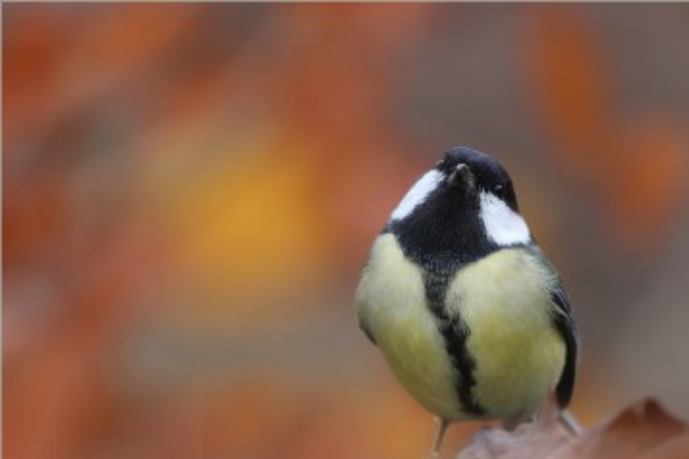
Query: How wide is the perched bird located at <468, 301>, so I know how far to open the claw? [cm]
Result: The perched bird located at <468, 301>: about 5.1 cm.
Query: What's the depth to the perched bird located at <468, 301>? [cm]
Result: I'd estimate 45.5 cm.
